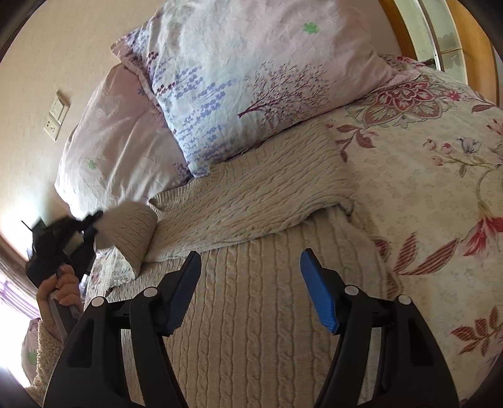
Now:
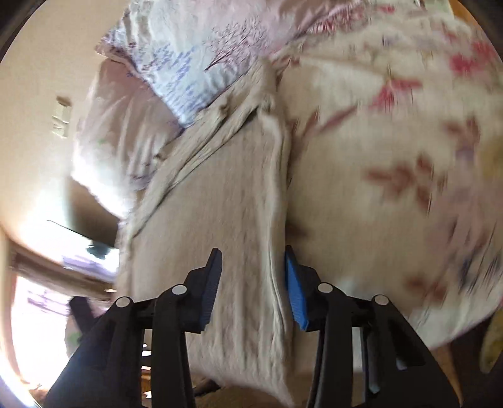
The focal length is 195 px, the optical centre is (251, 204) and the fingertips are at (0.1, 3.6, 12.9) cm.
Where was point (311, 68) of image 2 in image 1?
[389, 159]
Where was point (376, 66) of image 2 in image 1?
[466, 181]
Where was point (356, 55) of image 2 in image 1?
[440, 159]
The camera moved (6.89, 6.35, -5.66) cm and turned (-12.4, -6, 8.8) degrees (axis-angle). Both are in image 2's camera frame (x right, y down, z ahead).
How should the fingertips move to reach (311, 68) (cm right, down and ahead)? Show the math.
Same point in image 1: (389, 159)
Lens distortion: too large to triangulate
Depth ≈ 17.8 cm
Right of the camera ≈ 7.0 cm
Down from the camera ≈ -15.8 cm
From the fingertips = (right, down, depth) − fingertips = (7.0, -15.8, 17.8) − (0.1, 3.6, 12.9) = (6.9, -19.4, 4.9) cm
Between the fingers? no
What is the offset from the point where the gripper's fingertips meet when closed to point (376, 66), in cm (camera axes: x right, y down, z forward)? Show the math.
Same point in image 1: (466, 181)
Lens distortion: too large to triangulate
Depth ≈ 11.2 cm
Right of the camera ≈ 11.2 cm
Down from the camera ≈ -12.4 cm
From the fingertips = (right, down, depth) − fingertips = (11.2, -12.4, 11.2) − (0.1, 3.6, 12.9) = (11.1, -16.0, -1.7) cm
Between the fingers? no
